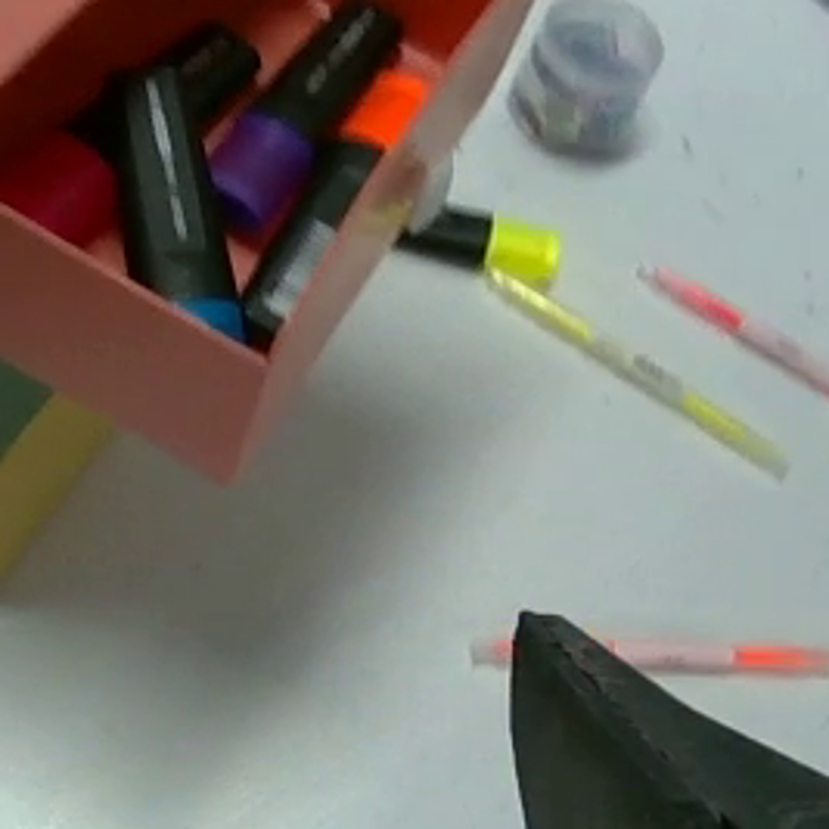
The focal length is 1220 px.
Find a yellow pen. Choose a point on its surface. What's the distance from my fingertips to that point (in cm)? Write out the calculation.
Where the fingertips would meet: at (230, 639), depth ~ 14.9 cm
Yellow pen: at (529, 302), depth ~ 54.8 cm
Ahead = object depth - fingertip depth = 54.8 - 14.9 = 39.9 cm
Right of the fingertips ~ 12.0 cm
Down from the fingertips ~ -10.6 cm
Straight-line distance = sqrt(ahead**2 + right**2 + down**2) = sqrt(39.9**2 + 12.0**2 + (-10.6)**2) = 43.0 cm
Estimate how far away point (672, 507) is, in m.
0.506
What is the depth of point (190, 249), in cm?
31.3
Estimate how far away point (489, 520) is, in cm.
49.1
